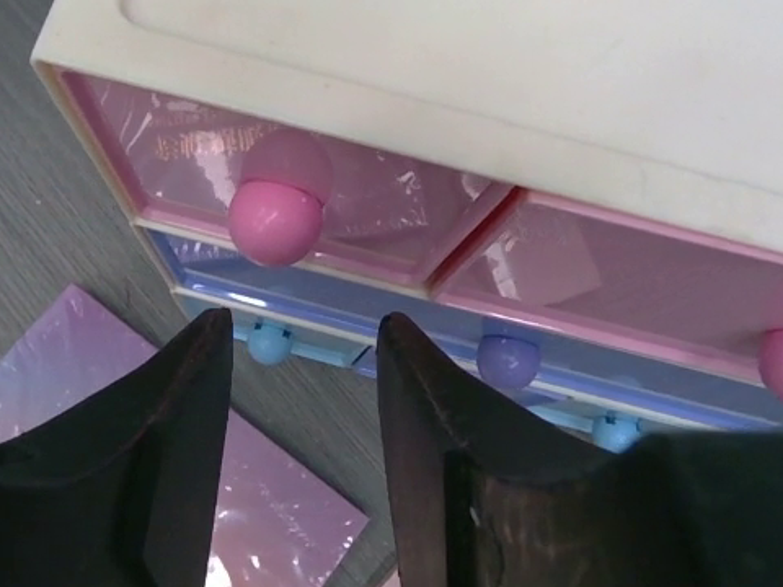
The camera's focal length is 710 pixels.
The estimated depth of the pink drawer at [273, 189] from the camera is five inches.
